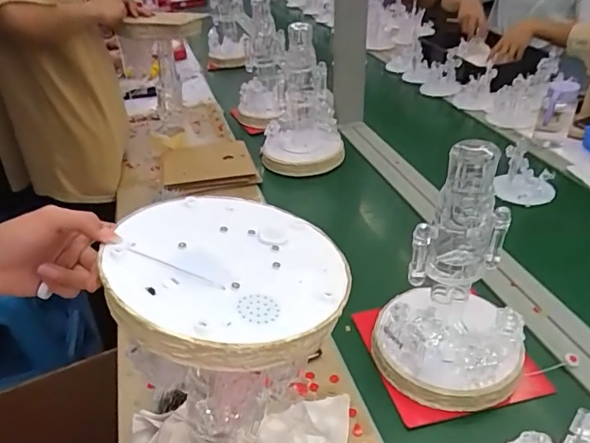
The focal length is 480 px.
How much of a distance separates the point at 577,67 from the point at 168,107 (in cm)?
109.0

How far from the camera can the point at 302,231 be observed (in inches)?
18.96

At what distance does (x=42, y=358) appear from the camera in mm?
1414

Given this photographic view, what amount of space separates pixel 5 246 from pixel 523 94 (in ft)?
4.274

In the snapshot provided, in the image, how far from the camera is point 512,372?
66.5 centimetres

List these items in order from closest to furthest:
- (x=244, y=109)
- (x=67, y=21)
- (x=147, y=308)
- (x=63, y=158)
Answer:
(x=147, y=308), (x=67, y=21), (x=63, y=158), (x=244, y=109)

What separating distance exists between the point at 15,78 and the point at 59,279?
2.587 feet

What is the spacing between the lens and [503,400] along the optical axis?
66.0 cm

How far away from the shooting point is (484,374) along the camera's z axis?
0.640 meters

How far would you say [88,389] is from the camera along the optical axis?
4.211ft

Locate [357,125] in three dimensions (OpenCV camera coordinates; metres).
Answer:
(0.180, -0.275, 1.429)

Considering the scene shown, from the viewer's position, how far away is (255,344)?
336 mm

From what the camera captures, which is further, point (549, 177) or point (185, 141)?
point (185, 141)

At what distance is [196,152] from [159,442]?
91.4 cm

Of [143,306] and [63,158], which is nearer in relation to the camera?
[143,306]

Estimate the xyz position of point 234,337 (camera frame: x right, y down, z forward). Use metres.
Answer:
(-0.043, 0.083, 0.340)

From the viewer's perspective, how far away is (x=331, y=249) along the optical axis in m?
0.458

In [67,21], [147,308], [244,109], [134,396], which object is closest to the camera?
[147,308]

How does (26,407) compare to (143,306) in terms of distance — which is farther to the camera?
(26,407)

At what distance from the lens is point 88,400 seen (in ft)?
4.182

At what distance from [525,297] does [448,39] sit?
1.290 metres

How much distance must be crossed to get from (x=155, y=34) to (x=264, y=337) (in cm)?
110.5

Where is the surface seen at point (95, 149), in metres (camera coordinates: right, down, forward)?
(-0.483, -0.173, 1.157)
